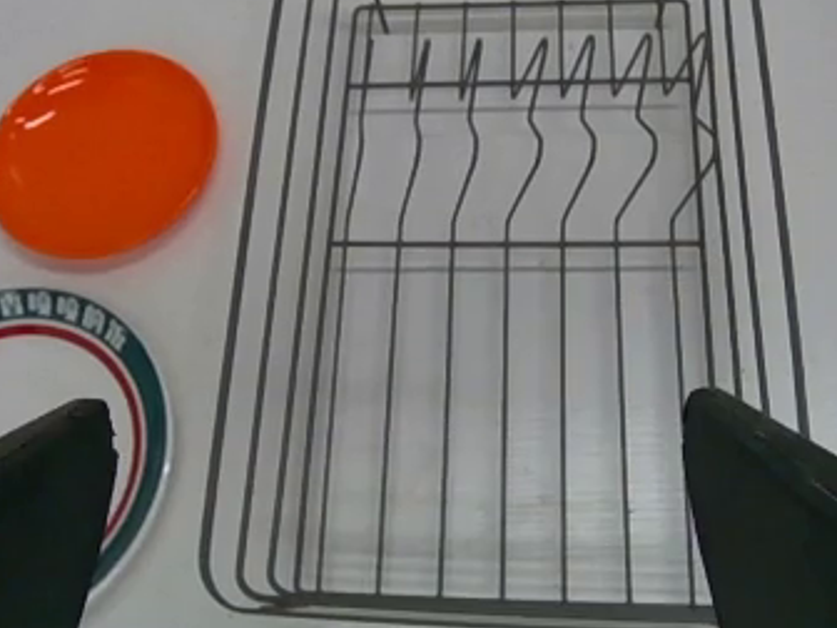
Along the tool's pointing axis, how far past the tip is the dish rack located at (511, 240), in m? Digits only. 0.306
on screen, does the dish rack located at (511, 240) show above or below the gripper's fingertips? above
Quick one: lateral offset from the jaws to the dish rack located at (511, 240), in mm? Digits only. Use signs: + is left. -54
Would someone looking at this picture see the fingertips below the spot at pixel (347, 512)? no
